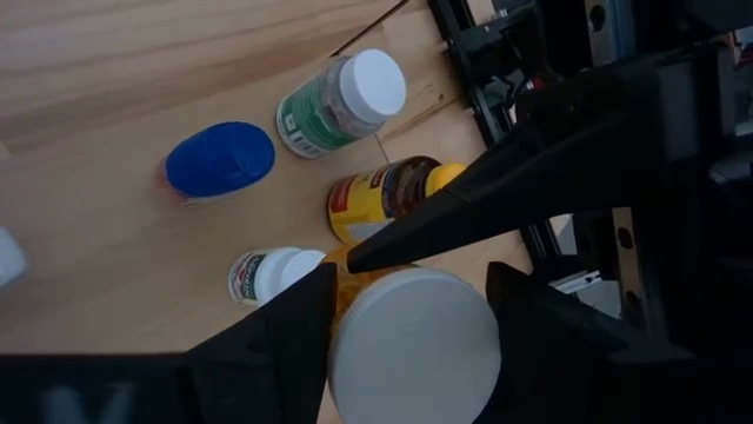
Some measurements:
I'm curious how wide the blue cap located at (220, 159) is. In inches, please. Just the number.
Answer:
1.5
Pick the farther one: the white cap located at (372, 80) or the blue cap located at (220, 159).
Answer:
white cap
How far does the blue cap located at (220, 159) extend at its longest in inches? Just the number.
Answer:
2.5
